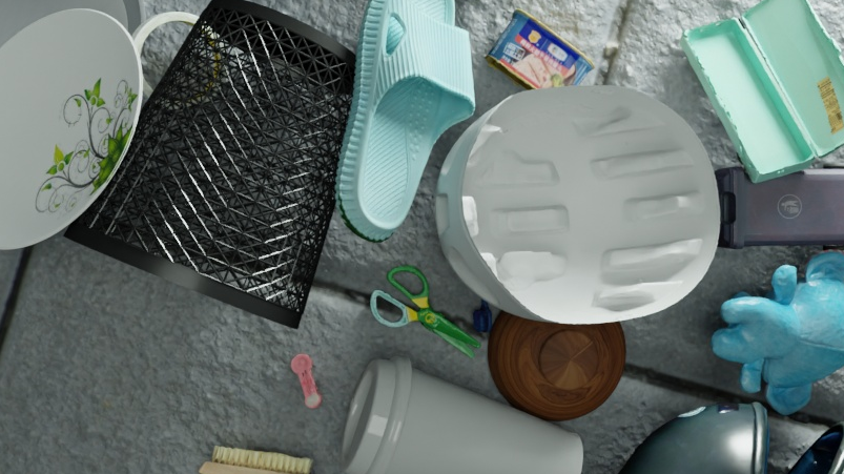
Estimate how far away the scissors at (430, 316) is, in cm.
99.6
